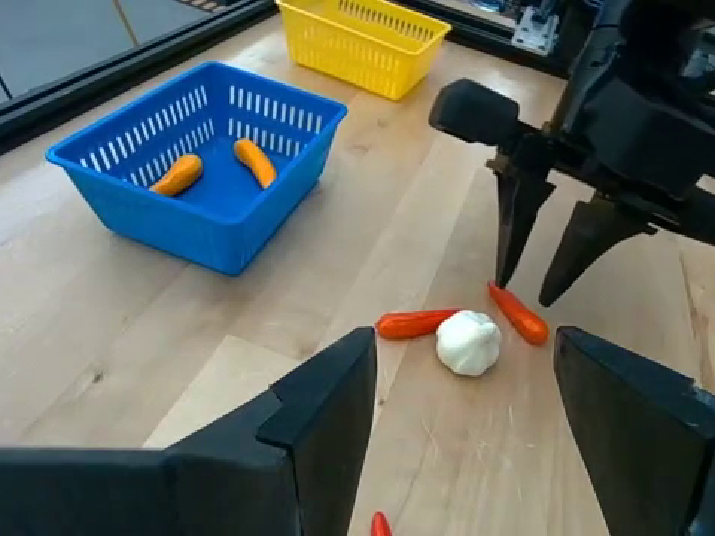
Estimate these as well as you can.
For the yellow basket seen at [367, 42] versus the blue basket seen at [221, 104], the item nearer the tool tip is the blue basket.
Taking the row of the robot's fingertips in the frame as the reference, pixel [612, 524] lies below it.
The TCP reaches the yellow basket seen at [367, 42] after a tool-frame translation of 0.063 m to the left, 0.105 m up and 0.402 m forward.
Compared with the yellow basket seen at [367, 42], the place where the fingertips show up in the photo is lower.
